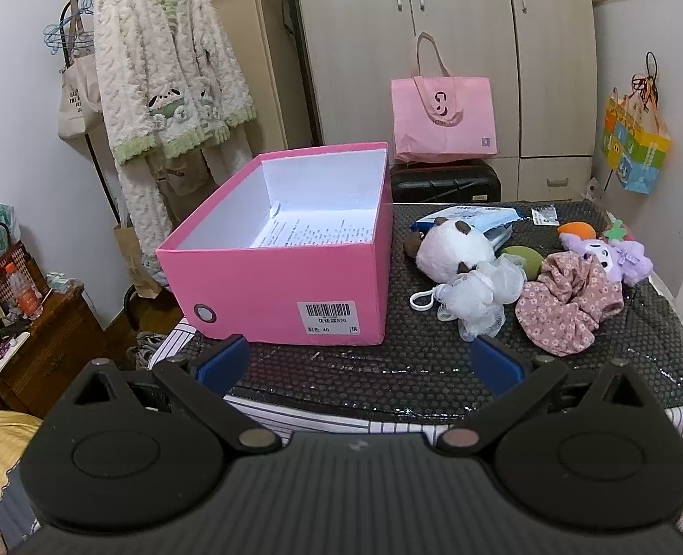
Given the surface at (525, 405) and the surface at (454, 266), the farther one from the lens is the surface at (454, 266).
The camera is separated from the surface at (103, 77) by 0.618 meters.
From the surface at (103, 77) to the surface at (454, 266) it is 0.926 meters.
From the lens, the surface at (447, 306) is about 0.290 meters away.
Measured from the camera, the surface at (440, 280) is 0.344 meters away.
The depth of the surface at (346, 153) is 0.481 meters.
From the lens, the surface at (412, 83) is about 0.921 meters away.
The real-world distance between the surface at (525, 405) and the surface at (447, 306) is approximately 0.223 meters.
